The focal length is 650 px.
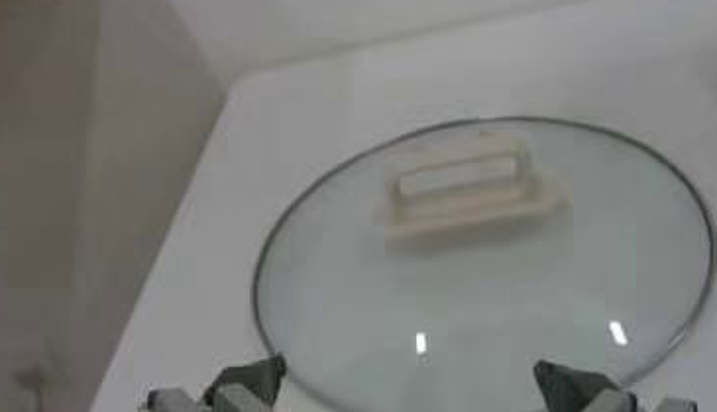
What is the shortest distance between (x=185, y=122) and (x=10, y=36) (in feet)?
0.667

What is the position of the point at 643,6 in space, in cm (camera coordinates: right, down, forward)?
(27.3, -19.1, 60.6)

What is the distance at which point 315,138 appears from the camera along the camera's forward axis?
566mm

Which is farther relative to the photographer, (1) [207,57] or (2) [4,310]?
(2) [4,310]

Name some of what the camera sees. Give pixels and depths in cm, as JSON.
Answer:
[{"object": "lid", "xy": [484, 273], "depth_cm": 37.8}]

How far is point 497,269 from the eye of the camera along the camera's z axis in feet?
1.241

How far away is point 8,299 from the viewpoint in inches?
37.91

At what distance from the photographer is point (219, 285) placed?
440 millimetres

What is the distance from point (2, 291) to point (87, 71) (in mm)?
404

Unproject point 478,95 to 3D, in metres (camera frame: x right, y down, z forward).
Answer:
(0.104, -0.095, 0.554)

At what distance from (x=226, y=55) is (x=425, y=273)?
43.2 centimetres

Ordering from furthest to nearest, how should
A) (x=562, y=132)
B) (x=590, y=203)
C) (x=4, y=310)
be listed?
1. (x=4, y=310)
2. (x=562, y=132)
3. (x=590, y=203)

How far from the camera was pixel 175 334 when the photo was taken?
411 mm

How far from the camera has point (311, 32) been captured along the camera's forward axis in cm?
70.1

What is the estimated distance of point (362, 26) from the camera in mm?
693

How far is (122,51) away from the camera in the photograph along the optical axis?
728mm

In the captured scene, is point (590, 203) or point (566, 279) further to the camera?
point (590, 203)

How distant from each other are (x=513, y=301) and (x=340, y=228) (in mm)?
140
